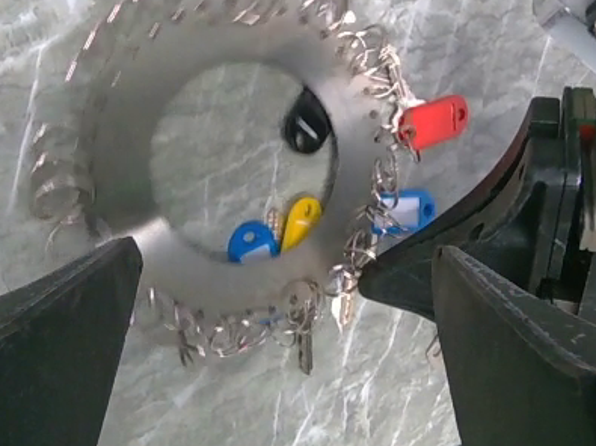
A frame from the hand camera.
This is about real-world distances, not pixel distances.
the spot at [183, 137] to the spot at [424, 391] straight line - 20.8cm
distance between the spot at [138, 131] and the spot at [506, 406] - 17.5cm
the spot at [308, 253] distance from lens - 28.1cm
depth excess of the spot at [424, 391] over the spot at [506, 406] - 24.9cm
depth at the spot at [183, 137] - 23.9cm
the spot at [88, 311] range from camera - 12.0cm
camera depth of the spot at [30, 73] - 20.5cm
